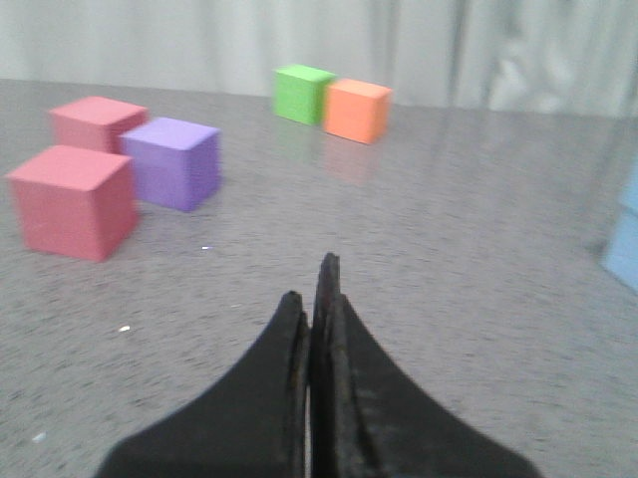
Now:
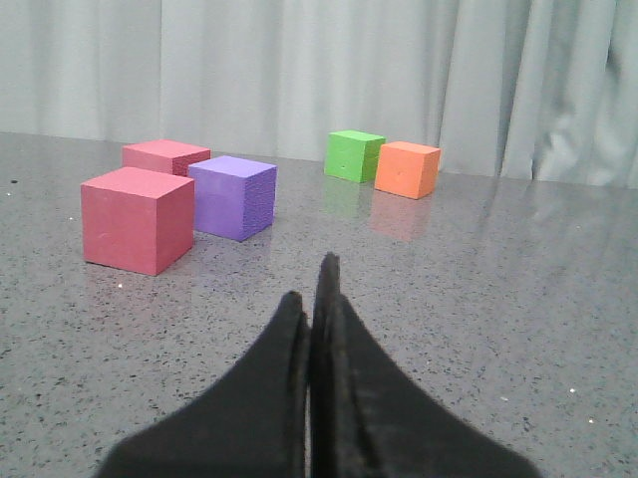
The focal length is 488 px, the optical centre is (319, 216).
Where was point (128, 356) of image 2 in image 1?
[82, 360]
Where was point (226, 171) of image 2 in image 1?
[165, 142]
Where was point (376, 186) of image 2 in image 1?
[327, 130]
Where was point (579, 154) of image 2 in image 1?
[529, 81]
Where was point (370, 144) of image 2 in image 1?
[319, 85]
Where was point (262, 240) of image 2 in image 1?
[210, 209]
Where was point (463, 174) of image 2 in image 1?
[414, 106]
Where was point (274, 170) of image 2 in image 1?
[217, 134]
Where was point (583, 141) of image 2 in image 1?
[532, 68]
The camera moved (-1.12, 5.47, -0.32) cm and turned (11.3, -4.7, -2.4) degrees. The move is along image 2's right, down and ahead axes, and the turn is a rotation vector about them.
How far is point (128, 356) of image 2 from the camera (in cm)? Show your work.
Match in image 1: (82, 360)
Lens distortion: small
Without the rotation = (82, 360) rotated by (-11.3, 4.7, 2.4) degrees = (105, 455)
Disparity in y = 455 - 356 = 99 px
Pixels from centre = 455 - 216 = 239 px
Depth = (focal length · move down - pixels from centre · move ahead) / disparity = (488 · 5.47 - 239 · (-0.32)) / 99 = (2669.36 - (-76.48)) / 99 = 2745.84 / 99 = 27.7 cm
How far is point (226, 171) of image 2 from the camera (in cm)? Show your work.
Match in image 1: (165, 142)
Lens distortion: small
Without the rotation = (165, 142) rotated by (-11.3, 4.7, 2.4) degrees = (211, 234)
Disparity in y = 234 - 171 = 63 px
Pixels from centre = 234 - 216 = 18 px
Depth = (focal length · move down - pixels from centre · move ahead) / disparity = (488 · 5.47 - 18 · (-0.32)) / 63 = (2669.36 - (-5.76)) / 63 = 2675.12 / 63 = 42.5 cm
